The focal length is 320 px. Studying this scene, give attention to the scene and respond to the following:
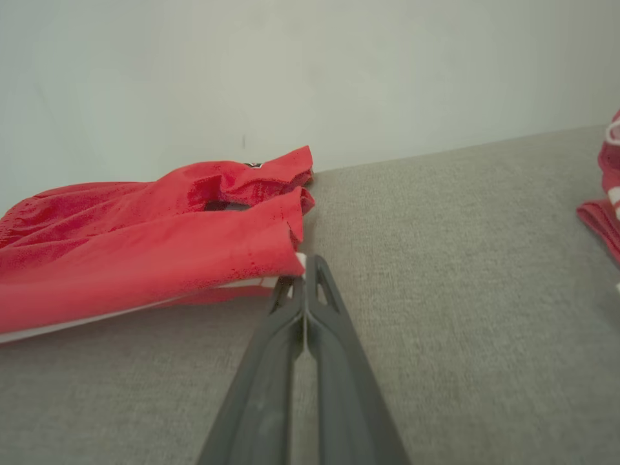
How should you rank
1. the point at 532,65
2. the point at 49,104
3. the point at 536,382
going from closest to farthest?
the point at 536,382, the point at 532,65, the point at 49,104

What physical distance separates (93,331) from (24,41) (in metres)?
0.498

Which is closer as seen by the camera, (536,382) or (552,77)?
(536,382)

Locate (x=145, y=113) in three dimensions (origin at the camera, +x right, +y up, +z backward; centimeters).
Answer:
(-23.8, 17.2, -47.6)

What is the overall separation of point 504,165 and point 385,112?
0.227 m

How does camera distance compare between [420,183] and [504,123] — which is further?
[504,123]

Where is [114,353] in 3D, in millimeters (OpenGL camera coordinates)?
(-98, -61, -155)

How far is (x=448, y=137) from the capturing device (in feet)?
1.437

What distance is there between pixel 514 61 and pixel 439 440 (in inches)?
17.61

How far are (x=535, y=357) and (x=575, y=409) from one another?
20mm

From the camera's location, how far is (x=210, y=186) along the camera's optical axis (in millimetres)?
265

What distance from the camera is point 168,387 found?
13.3cm

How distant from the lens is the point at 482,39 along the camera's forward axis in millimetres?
379

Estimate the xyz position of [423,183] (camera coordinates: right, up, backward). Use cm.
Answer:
(8.5, 3.7, -23.9)

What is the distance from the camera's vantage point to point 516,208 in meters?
0.188

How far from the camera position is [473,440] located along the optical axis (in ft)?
0.310

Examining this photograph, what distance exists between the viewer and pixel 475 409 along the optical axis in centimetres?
10.2

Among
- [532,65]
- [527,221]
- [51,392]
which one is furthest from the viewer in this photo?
[532,65]

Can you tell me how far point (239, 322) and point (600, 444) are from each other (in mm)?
144

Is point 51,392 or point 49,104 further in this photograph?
point 49,104

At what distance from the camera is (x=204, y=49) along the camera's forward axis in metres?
0.423

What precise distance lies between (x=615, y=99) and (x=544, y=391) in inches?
18.61

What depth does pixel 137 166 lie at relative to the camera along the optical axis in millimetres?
521
